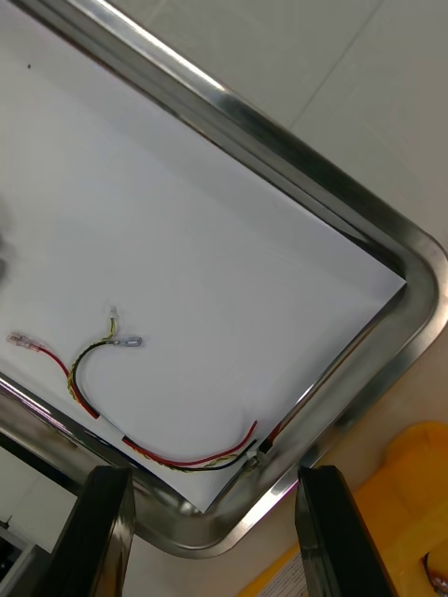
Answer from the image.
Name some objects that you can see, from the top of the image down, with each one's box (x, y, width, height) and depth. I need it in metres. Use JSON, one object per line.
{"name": "metal tray", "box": [0, 0, 448, 558], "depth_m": 0.252}
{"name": "white paper sheet", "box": [0, 0, 402, 509], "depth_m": 0.228}
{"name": "wire harness", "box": [7, 307, 251, 166], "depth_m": 0.257}

